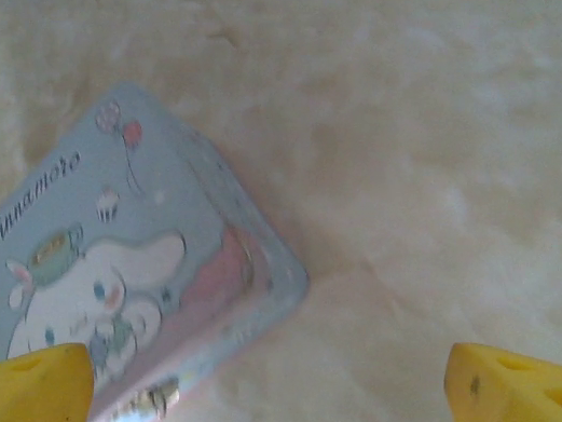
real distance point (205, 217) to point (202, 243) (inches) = 0.4
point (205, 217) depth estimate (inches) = 6.6
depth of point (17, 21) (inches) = 15.2
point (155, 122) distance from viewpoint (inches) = 7.5
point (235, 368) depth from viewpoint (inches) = 9.1
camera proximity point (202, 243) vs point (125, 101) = point (202, 243)
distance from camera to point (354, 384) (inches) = 8.1
